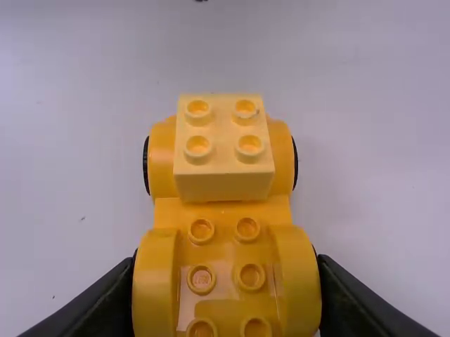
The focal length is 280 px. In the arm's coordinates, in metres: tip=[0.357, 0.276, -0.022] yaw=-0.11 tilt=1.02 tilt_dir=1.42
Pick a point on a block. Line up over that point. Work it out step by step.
Block: at (222, 152)
Spot straight below the gripper: (227, 272)
Error right in the picture: about -0.002 m
Error up in the picture: about 0.031 m
Picture right, in the arm's axes = (cos(yaw), sin(yaw)) = (cos(-0.11), sin(-0.11)) = (0.994, -0.110)
Picture up, in the arm's axes = (-sin(yaw), cos(yaw)) = (0.110, 0.994)
Move = error right * picture right + error up * picture up = -0.002 * (0.994, -0.110) + 0.031 * (0.110, 0.994) = (0.001, 0.031) m
Target = tip + move = (0.357, 0.276) + (0.001, 0.031) = (0.358, 0.307) m
Distance to move = sqrt(0.001^2 + 0.031^2) = 0.031 m
Lined up to begin with (within 0.02 m)? 0.031 >= 0.02, so no
